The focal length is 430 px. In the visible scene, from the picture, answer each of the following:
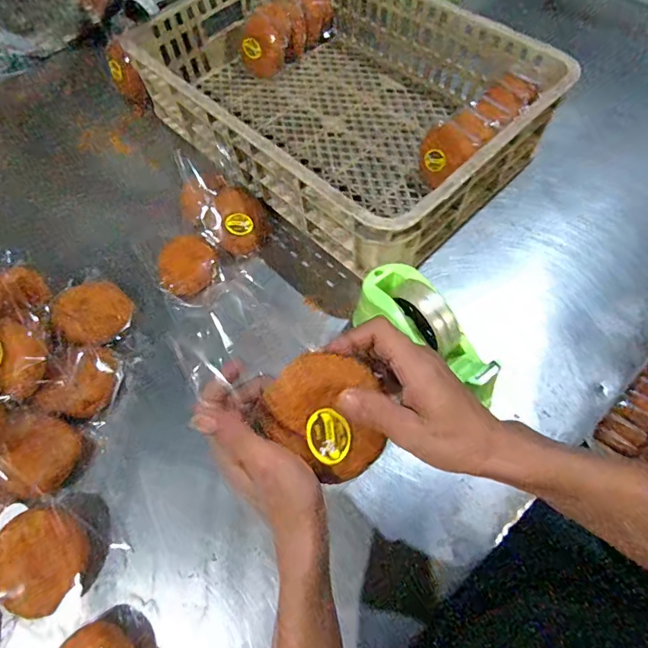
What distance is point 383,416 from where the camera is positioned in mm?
291

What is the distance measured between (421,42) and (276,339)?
23.60 inches

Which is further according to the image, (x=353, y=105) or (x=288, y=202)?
(x=353, y=105)

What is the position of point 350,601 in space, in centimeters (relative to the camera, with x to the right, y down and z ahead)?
(2.7, 28.9, 45.3)

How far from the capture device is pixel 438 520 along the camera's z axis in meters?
0.48

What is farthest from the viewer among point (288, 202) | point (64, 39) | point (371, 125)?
point (64, 39)

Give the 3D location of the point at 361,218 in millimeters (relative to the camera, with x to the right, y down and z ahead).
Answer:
(43, -124, 506)

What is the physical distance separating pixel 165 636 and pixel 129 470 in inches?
6.99

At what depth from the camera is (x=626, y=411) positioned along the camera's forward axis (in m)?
0.96

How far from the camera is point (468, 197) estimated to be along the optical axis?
24.37 inches

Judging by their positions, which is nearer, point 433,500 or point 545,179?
point 433,500

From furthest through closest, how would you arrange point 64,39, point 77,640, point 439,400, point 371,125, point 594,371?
point 64,39 > point 371,125 > point 594,371 > point 77,640 > point 439,400

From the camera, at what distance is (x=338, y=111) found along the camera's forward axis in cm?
79.3

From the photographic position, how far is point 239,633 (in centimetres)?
44.9

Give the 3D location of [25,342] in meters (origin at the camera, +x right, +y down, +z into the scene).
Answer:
(-0.366, 0.021, 0.520)

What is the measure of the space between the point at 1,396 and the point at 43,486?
11.5 cm

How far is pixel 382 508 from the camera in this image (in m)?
0.49

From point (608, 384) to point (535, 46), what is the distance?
49.1 cm

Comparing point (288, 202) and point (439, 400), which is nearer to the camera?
point (439, 400)

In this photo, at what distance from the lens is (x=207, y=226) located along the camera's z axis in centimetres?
62.4

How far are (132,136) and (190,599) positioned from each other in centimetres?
74.4

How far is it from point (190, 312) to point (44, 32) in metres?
0.77

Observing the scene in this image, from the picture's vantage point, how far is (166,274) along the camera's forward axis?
61.3cm
